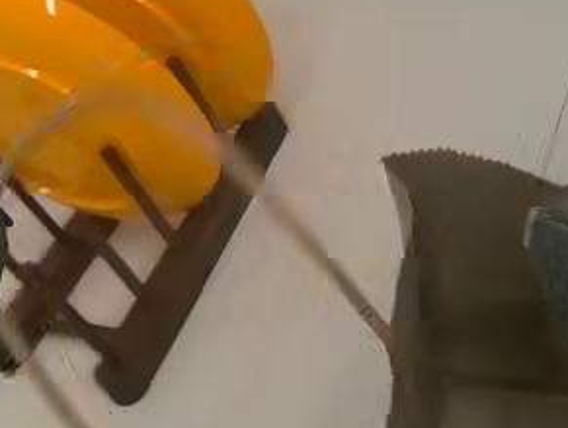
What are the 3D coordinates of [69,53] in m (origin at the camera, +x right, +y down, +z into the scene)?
(-0.095, -0.070, 0.330)

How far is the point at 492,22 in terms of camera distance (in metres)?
0.47

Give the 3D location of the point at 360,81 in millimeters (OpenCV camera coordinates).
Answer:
(46, -83, 489)

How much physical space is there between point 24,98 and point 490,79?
0.25 meters

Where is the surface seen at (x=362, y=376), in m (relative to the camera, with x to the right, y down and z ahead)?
(0.032, 0.070, 0.341)

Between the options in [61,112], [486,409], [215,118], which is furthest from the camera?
[215,118]

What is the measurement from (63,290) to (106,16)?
0.17 metres

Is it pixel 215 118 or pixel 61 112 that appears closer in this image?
pixel 61 112

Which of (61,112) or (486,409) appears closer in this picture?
(486,409)

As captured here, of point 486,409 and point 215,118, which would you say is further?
point 215,118

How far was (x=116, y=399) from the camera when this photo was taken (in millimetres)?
383

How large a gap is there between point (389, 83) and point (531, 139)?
0.11 metres

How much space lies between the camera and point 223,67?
416 mm

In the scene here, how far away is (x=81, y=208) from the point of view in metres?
0.45

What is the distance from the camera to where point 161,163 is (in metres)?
0.38

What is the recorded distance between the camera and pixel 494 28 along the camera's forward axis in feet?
1.54

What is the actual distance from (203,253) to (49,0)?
16.2cm

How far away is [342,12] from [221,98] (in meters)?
0.16

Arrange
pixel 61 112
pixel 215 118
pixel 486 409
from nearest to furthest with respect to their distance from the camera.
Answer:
pixel 486 409, pixel 61 112, pixel 215 118

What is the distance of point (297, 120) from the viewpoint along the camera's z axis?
0.49m

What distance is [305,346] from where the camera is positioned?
0.36 metres

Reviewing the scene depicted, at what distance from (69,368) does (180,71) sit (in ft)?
0.57

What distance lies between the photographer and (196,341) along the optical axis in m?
0.40
